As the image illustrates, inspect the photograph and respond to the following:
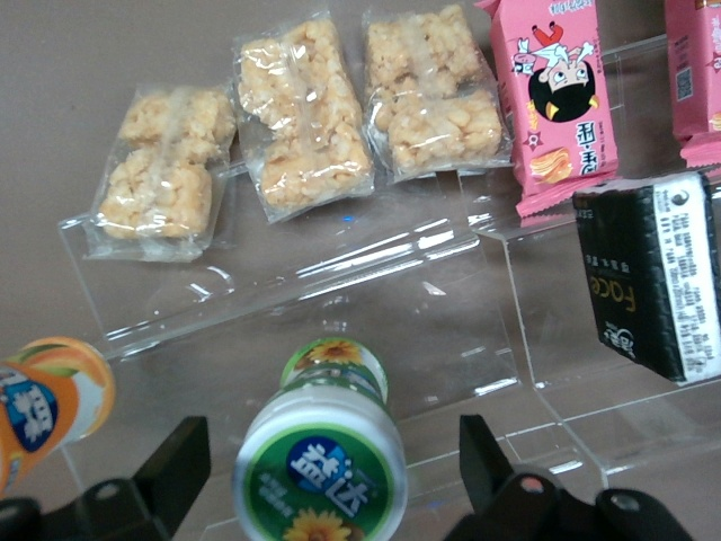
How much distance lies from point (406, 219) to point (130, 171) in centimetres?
16.7

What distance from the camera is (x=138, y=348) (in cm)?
29.9

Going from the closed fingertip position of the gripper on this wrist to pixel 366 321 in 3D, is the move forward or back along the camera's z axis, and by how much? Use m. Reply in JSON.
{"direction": "forward", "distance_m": 0.142}

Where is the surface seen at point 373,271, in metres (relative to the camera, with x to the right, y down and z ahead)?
(0.005, 0.000, 0.293)

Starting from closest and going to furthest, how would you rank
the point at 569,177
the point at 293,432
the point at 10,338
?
the point at 293,432 < the point at 569,177 < the point at 10,338

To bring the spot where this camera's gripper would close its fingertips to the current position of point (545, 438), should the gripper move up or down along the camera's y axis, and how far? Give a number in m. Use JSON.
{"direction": "down", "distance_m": 0.066}

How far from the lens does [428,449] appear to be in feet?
1.005

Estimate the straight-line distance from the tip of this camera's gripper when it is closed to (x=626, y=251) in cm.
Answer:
12.4

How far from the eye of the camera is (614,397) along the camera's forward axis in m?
0.302

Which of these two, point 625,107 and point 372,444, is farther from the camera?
point 625,107

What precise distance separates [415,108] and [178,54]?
0.163 metres

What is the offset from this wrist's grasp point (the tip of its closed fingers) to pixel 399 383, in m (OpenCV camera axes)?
(0.033, 0.025, 0.148)

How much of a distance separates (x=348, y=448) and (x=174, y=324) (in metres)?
0.211

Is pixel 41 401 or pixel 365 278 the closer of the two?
pixel 41 401

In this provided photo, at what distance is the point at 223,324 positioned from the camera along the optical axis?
0.975 ft

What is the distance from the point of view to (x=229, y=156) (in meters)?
0.269

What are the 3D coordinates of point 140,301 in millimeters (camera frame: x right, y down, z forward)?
(-154, 21, 296)

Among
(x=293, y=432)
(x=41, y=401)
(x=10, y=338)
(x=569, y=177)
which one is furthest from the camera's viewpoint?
(x=10, y=338)

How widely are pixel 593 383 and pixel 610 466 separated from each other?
62mm

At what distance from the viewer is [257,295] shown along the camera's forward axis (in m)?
0.295

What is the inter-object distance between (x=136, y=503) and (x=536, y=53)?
24.2cm

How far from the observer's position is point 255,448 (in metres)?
0.131

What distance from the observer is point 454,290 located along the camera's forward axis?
29.4 centimetres

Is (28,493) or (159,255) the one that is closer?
(159,255)

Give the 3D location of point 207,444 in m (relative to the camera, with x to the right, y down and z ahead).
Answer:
(-0.051, 0.056, 0.139)

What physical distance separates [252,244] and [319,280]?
51mm

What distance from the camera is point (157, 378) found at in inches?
11.86
